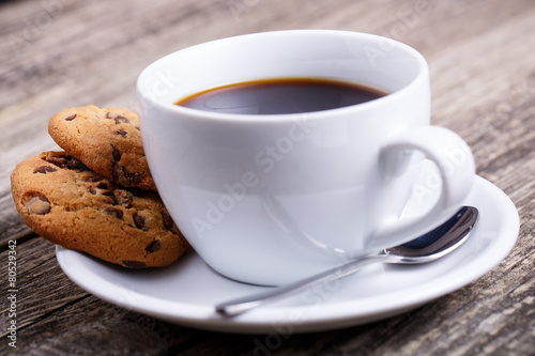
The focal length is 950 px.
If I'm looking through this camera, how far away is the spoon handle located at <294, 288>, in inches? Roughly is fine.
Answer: ~11 inches
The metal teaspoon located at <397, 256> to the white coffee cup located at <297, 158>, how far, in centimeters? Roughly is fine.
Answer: ~5 centimeters
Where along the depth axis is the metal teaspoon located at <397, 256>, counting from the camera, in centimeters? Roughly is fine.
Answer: ~31 centimeters
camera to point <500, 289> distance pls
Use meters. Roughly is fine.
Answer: ~0.31 meters
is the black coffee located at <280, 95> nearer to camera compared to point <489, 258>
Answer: No
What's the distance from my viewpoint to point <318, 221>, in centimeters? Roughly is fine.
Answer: ~29 centimeters
